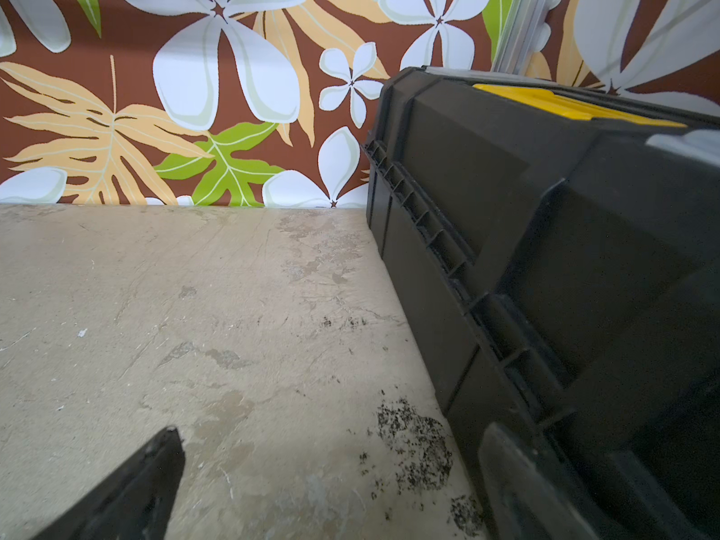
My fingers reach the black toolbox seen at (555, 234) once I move 9.0 centimeters right, 4.4 centimeters up and 5.4 centimeters forward.
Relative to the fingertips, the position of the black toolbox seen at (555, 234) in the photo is higher.
